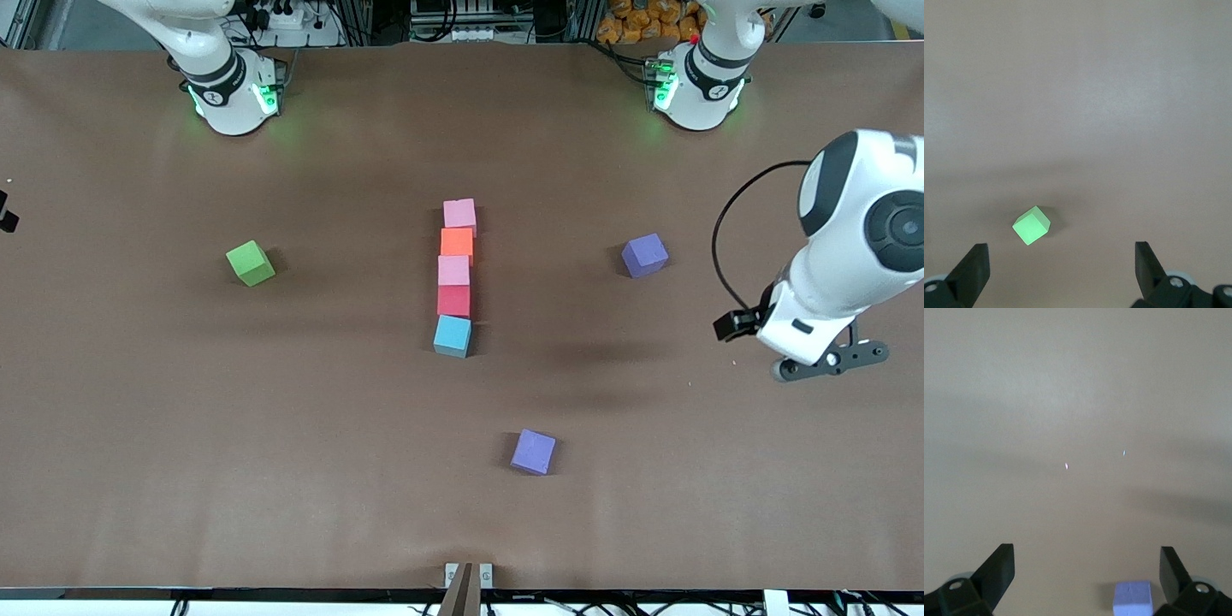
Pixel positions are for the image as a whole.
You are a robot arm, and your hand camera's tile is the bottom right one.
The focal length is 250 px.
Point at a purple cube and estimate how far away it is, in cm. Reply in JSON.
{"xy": [1132, 598], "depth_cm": 40.4}
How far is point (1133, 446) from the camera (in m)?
0.405
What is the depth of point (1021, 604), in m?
0.488
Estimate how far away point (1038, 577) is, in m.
0.471
